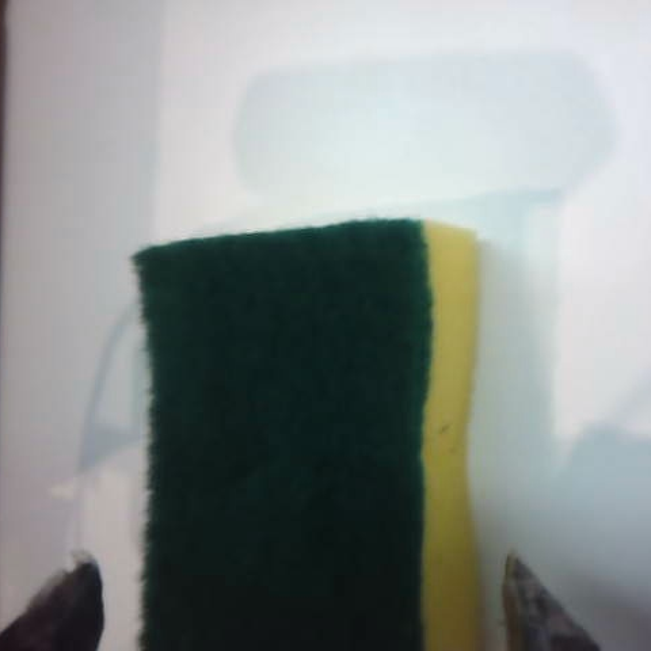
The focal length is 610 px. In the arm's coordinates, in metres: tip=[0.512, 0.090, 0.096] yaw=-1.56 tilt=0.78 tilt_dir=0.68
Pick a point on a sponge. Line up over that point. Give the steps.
Sponge: at (286, 436)
Going straight down, the gripper lands at: (366, 533)
Offset right in the image ≈ -0.018 m
Offset up in the image ≈ 0.016 m
Image right, in the arm's axes = (cos(yaw), sin(yaw)) = (cos(-1.56), sin(-1.56)) = (0.011, -1.000)
Image up, in the arm's axes = (-sin(yaw), cos(yaw)) = (1.000, 0.011)
Move = offset right × image right + offset up × image up = -0.018 × (0.011, -1.000) + 0.016 × (1.000, 0.011) = (0.016, 0.018) m
New position = tip + move = (0.512, 0.090) + (0.016, 0.018) = (0.528, 0.108) m
Length of the move = √(0.016² + 0.018²) = 0.024 m
Already lined up (within 0.02 m)? 0.024 ≥ 0.02, so no
